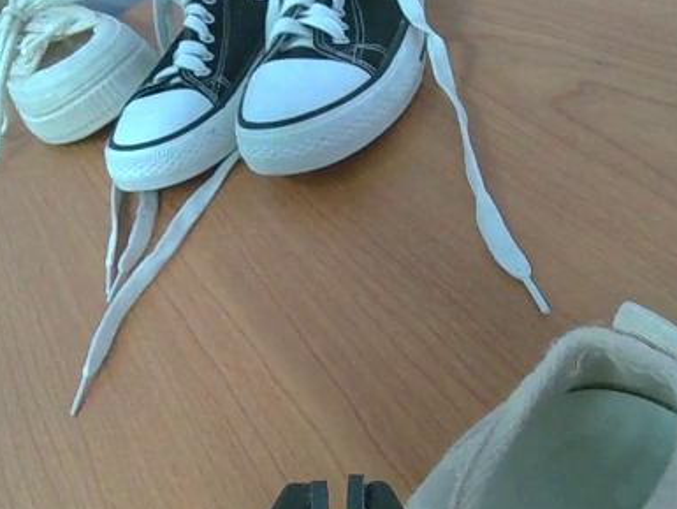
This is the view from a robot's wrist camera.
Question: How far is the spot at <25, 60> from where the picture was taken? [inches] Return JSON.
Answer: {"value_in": 19.2}

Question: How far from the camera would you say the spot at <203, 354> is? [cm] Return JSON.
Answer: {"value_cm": 30.7}

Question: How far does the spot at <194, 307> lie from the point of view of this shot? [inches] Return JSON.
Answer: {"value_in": 13.0}

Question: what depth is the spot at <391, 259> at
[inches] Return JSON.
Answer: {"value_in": 12.0}

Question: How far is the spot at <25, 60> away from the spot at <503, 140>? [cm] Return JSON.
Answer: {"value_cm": 35.0}

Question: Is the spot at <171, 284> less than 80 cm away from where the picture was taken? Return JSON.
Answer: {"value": true}

